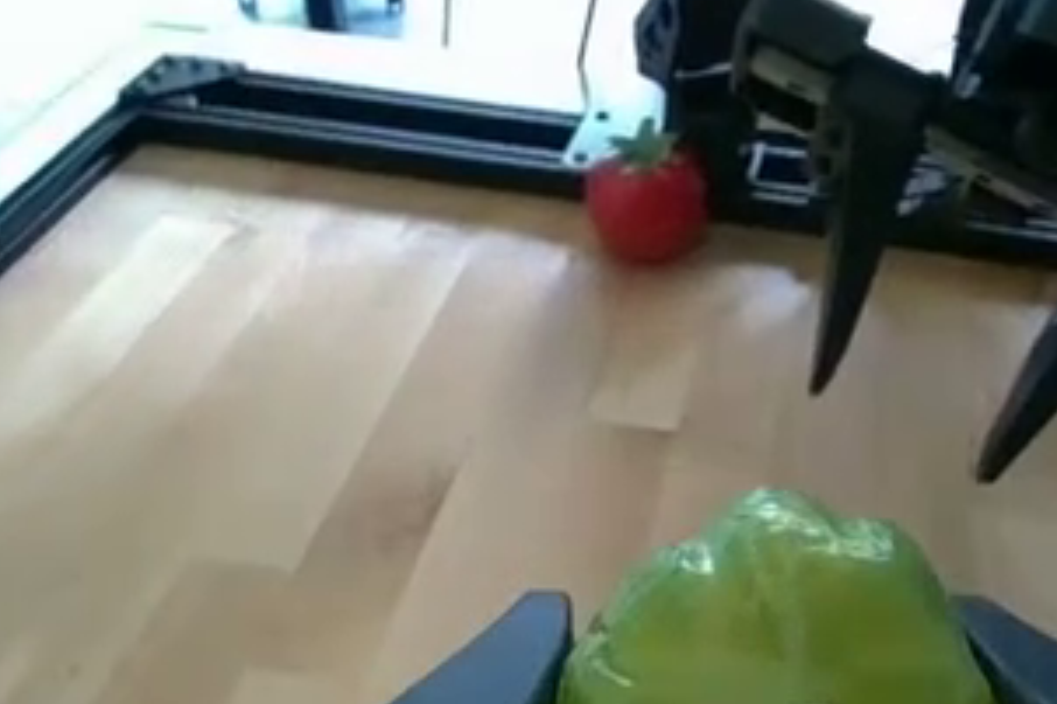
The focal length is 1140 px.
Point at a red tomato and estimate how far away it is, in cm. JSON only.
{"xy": [649, 183], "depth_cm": 62.4}
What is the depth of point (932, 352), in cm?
60.3
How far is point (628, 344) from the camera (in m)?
0.599
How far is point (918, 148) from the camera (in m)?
0.312
